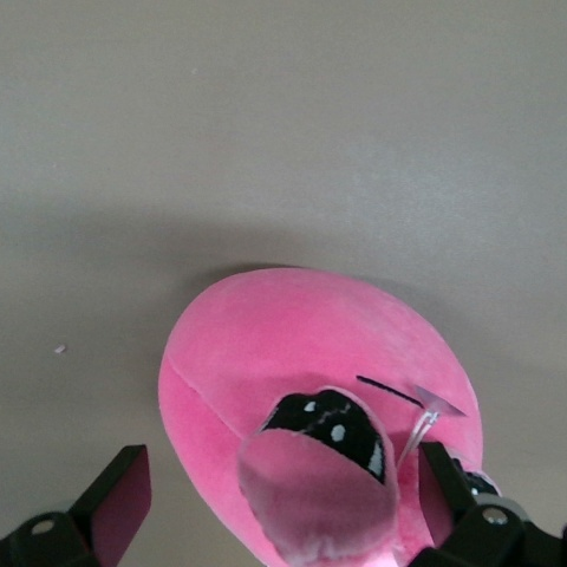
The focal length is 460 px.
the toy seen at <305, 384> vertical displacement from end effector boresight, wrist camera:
18 mm up
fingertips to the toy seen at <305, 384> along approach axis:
21 mm
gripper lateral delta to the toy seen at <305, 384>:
7 mm to the right
